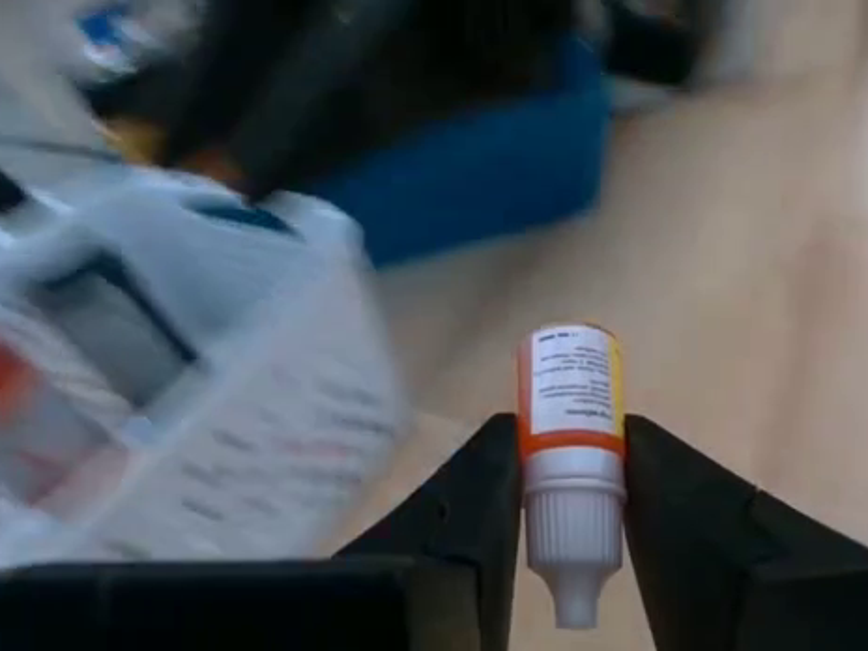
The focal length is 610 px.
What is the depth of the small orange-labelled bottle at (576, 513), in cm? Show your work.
Physical size ≈ 4.9 cm
Endpoints: (564, 324), (584, 628)
Size in pixels = √((584 − 564)² + (628 − 324)²) = 305 px
Distance from the camera = focal length × physical size ÷ size in pixels = 610 × 4.9 ÷ 305 = 9.8 cm
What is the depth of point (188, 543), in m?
0.160
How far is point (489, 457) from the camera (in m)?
0.087
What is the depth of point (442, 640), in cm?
4.8
